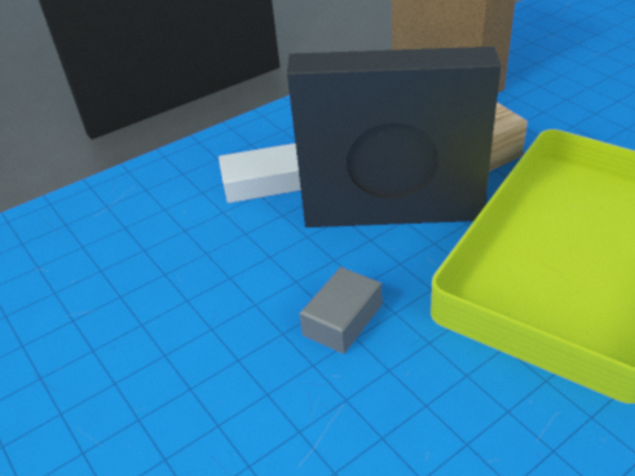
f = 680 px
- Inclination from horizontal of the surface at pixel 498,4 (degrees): 90
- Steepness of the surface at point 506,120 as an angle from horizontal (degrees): 1
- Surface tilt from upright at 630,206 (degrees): 90
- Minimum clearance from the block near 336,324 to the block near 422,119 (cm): 5.0
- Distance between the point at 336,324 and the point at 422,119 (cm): 11.2
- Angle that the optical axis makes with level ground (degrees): 41
